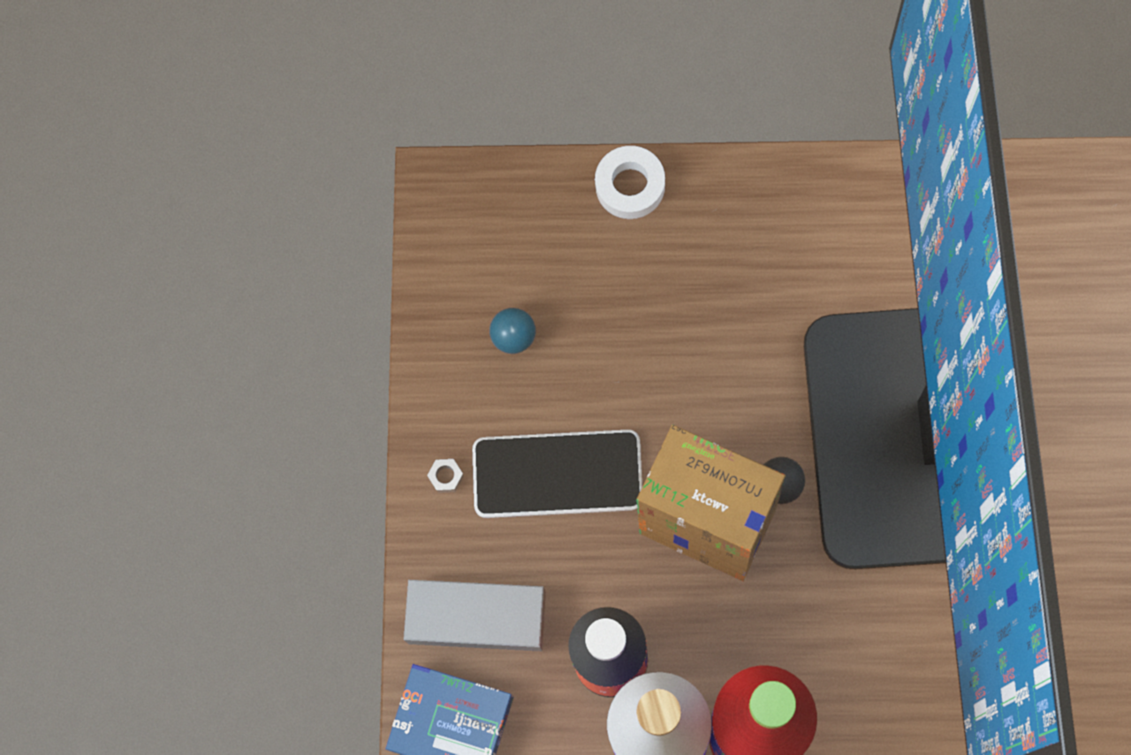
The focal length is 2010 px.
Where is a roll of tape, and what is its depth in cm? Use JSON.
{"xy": [621, 163], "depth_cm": 175.1}
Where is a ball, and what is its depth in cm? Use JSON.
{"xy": [512, 331], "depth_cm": 169.7}
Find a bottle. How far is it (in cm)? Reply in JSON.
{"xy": [762, 714], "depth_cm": 135.0}
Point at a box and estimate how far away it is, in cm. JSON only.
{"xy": [708, 502], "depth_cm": 153.2}
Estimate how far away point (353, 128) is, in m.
2.691
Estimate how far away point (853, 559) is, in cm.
166.4
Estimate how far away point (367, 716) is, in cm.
249.8
